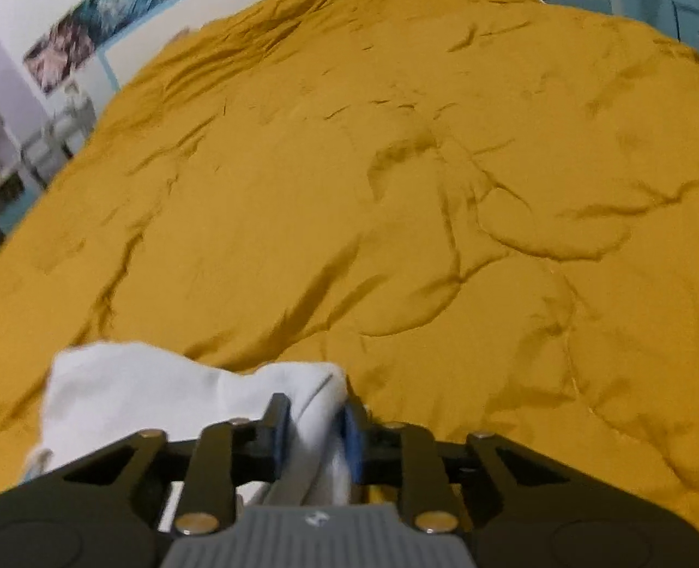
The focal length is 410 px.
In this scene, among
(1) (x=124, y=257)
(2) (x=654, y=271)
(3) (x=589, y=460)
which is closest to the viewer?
(3) (x=589, y=460)

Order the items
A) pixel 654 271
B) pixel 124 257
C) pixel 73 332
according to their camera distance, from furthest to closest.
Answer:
1. pixel 124 257
2. pixel 73 332
3. pixel 654 271

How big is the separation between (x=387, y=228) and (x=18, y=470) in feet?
1.179

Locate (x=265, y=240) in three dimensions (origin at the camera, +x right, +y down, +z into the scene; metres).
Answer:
(-0.064, -0.034, 0.313)

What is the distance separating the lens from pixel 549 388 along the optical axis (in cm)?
13.9

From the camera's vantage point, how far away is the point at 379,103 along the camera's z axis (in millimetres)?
456

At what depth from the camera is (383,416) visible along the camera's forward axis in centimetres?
16.1

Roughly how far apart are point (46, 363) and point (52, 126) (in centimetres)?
173.4

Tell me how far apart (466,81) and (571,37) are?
22.0 cm

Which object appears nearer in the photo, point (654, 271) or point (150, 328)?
point (654, 271)

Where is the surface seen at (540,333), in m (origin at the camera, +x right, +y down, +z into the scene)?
(0.080, 0.020, 0.158)

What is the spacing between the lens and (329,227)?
285 millimetres

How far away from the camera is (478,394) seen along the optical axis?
0.149m

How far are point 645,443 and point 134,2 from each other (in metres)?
2.150

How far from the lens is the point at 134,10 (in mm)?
1398

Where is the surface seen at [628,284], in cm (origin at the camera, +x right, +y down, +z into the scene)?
(12.7, -0.2, 15.7)

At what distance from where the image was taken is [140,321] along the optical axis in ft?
1.027

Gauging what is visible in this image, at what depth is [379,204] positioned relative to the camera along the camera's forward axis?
282 mm

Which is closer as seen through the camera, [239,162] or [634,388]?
[634,388]

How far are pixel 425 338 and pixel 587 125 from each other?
0.748ft

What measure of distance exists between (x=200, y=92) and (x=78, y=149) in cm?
93.5

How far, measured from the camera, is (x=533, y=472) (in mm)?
74

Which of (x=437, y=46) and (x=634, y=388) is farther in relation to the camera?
(x=437, y=46)
